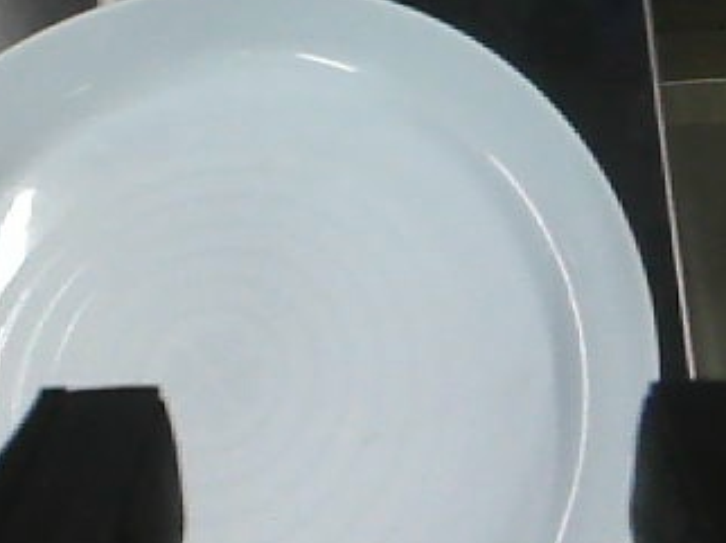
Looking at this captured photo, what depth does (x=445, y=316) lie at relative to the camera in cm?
23.9

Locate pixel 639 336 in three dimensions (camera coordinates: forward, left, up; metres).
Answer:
(0.222, -0.055, -0.013)

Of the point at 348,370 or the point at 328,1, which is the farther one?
the point at 328,1

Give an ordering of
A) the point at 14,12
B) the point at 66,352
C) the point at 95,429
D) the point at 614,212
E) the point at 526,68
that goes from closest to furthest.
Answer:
the point at 95,429
the point at 614,212
the point at 66,352
the point at 526,68
the point at 14,12

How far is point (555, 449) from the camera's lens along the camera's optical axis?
0.224 meters

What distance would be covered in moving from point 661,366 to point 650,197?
0.040m

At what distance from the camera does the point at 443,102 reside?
0.835ft

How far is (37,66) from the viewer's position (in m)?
0.266

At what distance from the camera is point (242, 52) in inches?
10.58

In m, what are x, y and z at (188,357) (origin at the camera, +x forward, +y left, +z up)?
(0.242, 0.037, -0.018)

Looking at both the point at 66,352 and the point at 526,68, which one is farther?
the point at 526,68

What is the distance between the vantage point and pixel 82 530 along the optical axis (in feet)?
0.298

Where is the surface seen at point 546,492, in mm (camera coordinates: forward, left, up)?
(221, -36, -42)

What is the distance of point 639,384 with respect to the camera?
0.220 metres

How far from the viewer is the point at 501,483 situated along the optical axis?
224mm

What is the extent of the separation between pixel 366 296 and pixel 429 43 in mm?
60

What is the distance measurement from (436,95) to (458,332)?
0.184 ft

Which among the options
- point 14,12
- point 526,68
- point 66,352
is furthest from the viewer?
point 14,12

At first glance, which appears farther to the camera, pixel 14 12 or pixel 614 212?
pixel 14 12

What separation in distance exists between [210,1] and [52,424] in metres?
0.179

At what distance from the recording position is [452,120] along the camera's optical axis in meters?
0.254

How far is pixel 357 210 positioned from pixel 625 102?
69 millimetres

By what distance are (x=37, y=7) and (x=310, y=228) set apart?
0.109 meters
